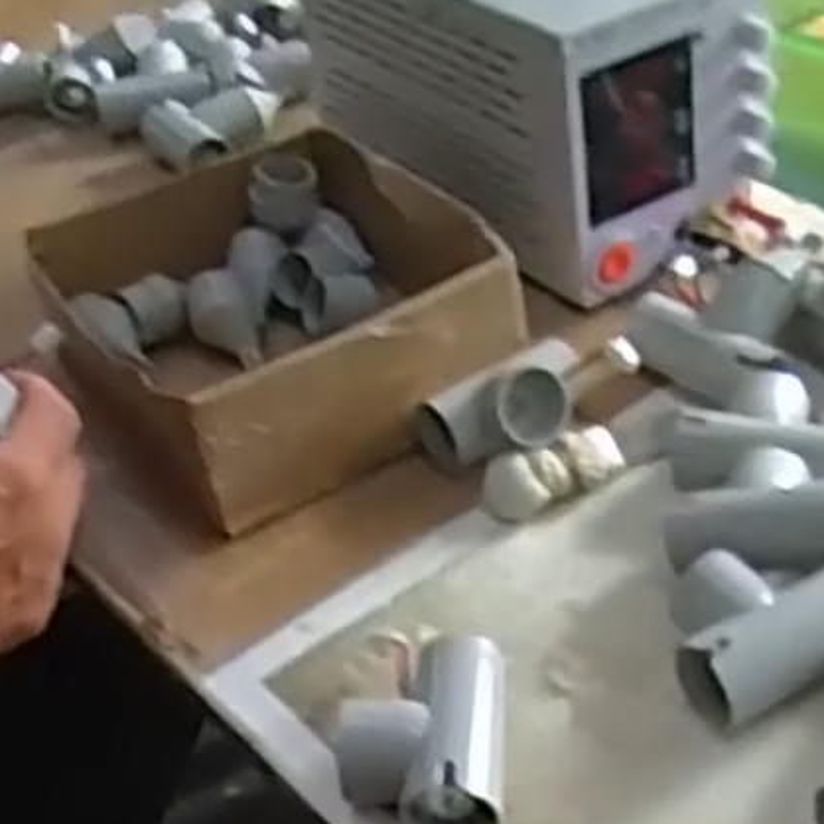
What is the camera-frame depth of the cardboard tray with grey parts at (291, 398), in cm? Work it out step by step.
Edge pixels: (92, 395), (496, 234)
Real span across the line of sight ≈ 21.3 cm
Apparent span = √((496 - 92)² + (395 - 234)²) = 435 px
Focal length ≈ 1500 px
Distance from the camera = focal length × real span / apparent span = 1500 × 21.3 / 435 = 73.4 cm
